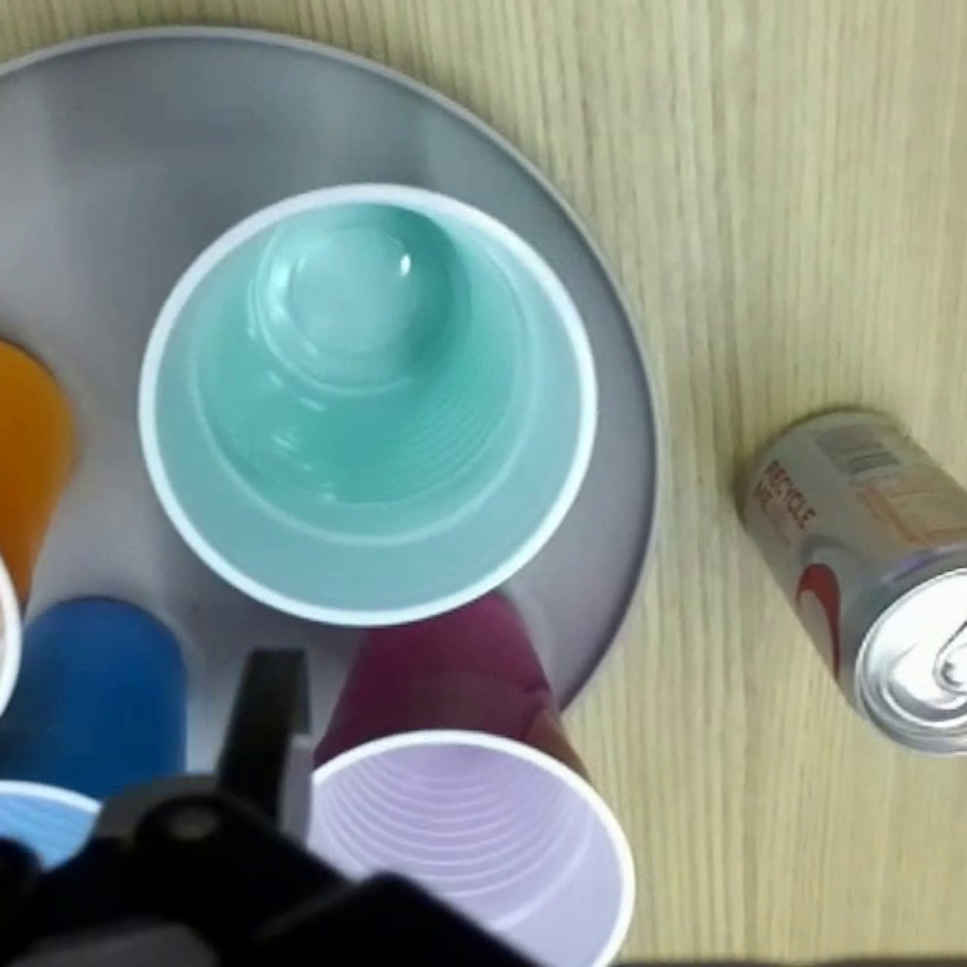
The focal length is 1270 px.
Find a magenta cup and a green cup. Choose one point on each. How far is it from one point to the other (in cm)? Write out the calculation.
Magenta cup: pixel (458, 802), depth ≈ 36.3 cm
Green cup: pixel (366, 375), depth ≈ 37.2 cm
Gap across the image ≈ 12.7 cm
Depth gap = 37.2 − 36.3 = 0.9 cm
Straight-line distance = √(gap across the image² + depth gap²) = √(12.7² + 0.9²) = 12.7 cm
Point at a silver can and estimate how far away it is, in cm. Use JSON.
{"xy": [910, 582], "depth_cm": 30.1}
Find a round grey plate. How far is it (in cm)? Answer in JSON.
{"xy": [21, 223], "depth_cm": 35.5}
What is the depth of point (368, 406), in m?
0.364
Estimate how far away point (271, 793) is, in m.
0.127
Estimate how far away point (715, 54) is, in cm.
34.0
